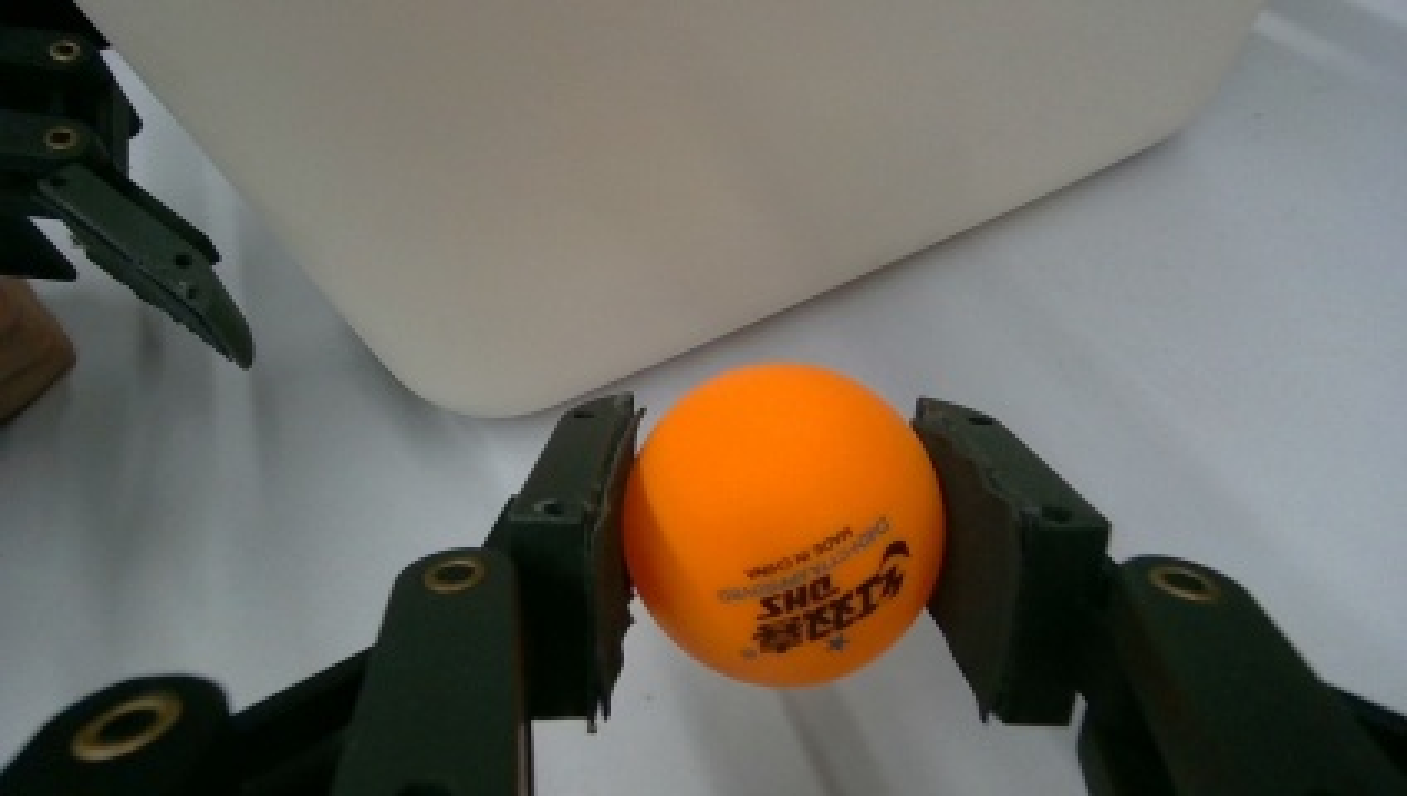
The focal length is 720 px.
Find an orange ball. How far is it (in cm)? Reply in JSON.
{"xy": [784, 499], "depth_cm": 6.5}
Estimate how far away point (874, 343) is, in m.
0.186
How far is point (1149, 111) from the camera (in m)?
0.188
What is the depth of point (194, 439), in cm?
19.3
